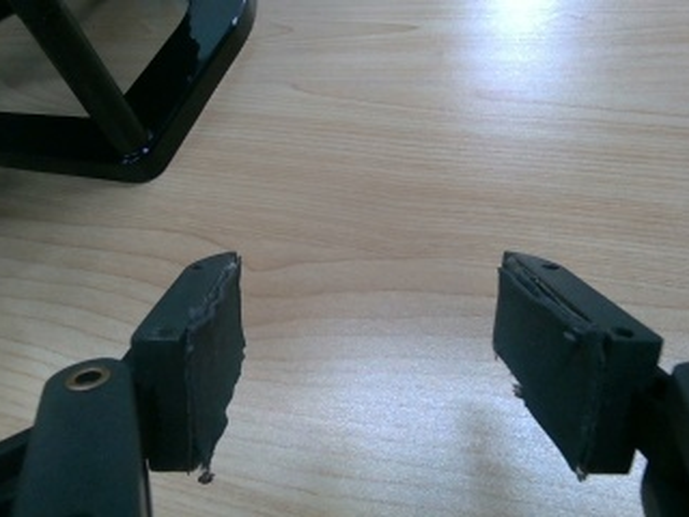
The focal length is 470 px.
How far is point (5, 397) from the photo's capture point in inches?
6.64

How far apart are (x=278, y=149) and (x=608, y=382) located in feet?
0.59

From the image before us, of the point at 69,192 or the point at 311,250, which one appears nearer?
the point at 311,250

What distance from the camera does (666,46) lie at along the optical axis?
223mm

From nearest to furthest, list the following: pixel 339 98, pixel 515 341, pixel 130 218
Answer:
pixel 515 341, pixel 130 218, pixel 339 98

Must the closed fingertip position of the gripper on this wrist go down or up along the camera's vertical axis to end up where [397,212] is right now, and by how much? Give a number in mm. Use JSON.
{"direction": "up", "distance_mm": 25}

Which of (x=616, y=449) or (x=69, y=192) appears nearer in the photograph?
(x=616, y=449)

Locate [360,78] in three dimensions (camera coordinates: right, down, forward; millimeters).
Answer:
(8, -93, 241)

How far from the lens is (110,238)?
205mm

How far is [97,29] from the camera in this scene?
0.31m

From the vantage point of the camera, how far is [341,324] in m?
0.17

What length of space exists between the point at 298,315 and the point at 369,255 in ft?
0.12

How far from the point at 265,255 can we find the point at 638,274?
0.443 feet

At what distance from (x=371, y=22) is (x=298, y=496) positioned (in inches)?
9.62

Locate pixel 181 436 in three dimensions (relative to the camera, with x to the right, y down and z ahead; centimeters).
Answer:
(-2.5, 2.7, 7.0)

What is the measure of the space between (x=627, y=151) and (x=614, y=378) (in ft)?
0.52

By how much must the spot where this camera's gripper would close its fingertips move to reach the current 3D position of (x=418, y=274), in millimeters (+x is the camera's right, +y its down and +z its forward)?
(22, 0, 62)

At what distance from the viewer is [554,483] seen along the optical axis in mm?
133

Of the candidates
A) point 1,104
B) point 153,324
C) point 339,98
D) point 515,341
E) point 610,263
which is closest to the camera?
point 153,324

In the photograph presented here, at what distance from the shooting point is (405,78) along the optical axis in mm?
236

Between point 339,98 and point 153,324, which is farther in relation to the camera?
point 339,98

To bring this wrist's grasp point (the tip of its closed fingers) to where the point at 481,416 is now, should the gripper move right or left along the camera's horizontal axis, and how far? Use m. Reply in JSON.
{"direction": "right", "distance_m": 0.037}

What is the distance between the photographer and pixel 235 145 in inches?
8.91

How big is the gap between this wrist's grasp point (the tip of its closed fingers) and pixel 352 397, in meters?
0.06

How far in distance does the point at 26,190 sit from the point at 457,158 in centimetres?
21.1

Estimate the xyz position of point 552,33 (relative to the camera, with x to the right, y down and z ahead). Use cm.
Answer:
(10.5, -11.4, 23.9)

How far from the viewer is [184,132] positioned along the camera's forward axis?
0.764 feet
